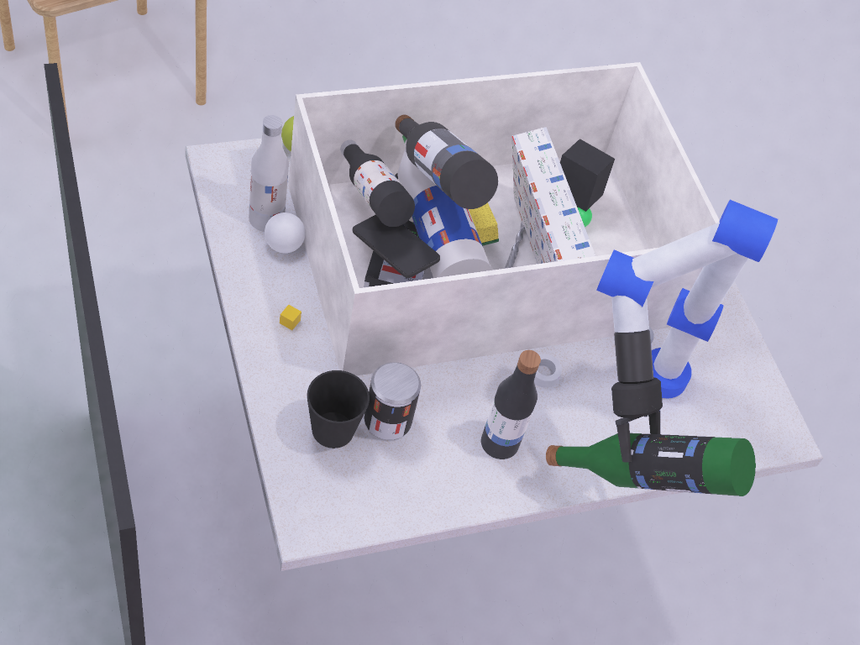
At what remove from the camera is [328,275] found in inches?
80.17

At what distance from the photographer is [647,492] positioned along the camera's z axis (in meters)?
2.012

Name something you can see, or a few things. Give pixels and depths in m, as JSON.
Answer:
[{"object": "box", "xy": [547, 201], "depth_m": 2.069}]

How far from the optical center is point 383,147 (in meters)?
2.236

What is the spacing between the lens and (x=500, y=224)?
2279mm

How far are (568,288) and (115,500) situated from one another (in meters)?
0.762

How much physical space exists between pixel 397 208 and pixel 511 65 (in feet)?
6.133

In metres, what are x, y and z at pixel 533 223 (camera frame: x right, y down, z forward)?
(0.170, -0.161, 2.151)

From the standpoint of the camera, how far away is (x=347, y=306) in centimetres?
193.7

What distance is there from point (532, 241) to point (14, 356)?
1.360 meters

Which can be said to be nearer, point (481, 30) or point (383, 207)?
point (383, 207)

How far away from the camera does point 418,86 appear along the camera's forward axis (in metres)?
2.138

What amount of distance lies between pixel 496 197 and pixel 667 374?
1.501 ft

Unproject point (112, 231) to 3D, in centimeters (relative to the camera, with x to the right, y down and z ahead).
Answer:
(-77.6, -22.3, 321.9)

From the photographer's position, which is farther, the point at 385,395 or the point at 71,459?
the point at 71,459

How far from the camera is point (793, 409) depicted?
214.0 cm

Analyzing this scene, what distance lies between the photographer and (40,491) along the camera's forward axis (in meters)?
2.790

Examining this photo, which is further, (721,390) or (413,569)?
(413,569)
